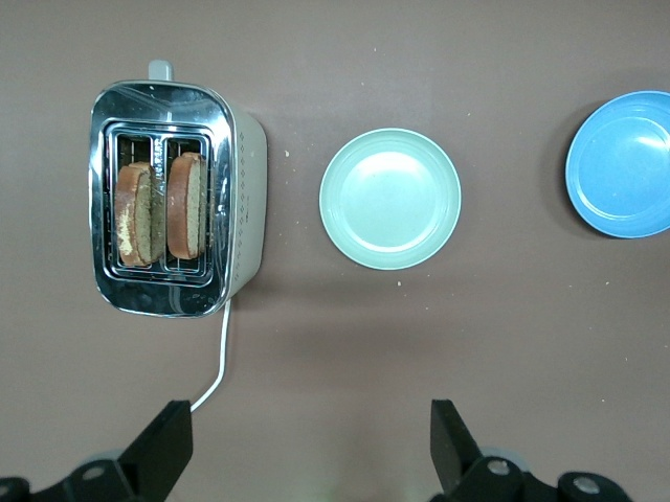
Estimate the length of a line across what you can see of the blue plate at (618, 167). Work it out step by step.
True span ≈ 19.0 cm
Edges: (617, 97), (617, 236)
Span in the image = 236 − 97 = 139 px
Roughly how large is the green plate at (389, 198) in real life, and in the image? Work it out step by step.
True span ≈ 19.8 cm
Edges: (319, 199), (460, 199)
Span in the image = 460 − 319 = 141 px
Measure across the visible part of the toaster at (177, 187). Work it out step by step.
True span ≈ 24.3 cm
Edges: (177, 83), (177, 316)
Span in the image = 316 − 83 = 233 px
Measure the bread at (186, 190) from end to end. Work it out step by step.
True span ≈ 10.4 cm
Edges: (186, 153), (186, 258)
Span in the image = 258 − 153 = 105 px
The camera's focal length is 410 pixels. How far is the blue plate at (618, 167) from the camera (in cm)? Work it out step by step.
Depth = focal length × true span ÷ span in the image = 410 × 19.0 ÷ 139 = 56.0 cm
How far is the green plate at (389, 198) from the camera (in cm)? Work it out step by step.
Depth = focal length × true span ÷ span in the image = 410 × 19.8 ÷ 141 = 57.6 cm
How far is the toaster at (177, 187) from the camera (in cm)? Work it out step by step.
Depth = focal length × true span ÷ span in the image = 410 × 24.3 ÷ 233 = 42.8 cm
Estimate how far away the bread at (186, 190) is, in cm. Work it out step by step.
Depth = focal length × true span ÷ span in the image = 410 × 10.4 ÷ 105 = 40.6 cm
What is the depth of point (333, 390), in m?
0.649
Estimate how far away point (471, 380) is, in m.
0.639
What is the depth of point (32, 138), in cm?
59.5
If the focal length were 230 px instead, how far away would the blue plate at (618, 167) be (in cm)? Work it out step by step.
Depth = focal length × true span ÷ span in the image = 230 × 19.0 ÷ 139 = 31.4 cm
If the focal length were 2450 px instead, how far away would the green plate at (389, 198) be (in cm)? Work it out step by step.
Depth = focal length × true span ÷ span in the image = 2450 × 19.8 ÷ 141 = 344.0 cm
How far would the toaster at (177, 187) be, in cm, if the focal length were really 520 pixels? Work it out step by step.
Depth = focal length × true span ÷ span in the image = 520 × 24.3 ÷ 233 = 54.2 cm
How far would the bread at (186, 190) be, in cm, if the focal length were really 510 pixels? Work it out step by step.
Depth = focal length × true span ÷ span in the image = 510 × 10.4 ÷ 105 = 50.5 cm
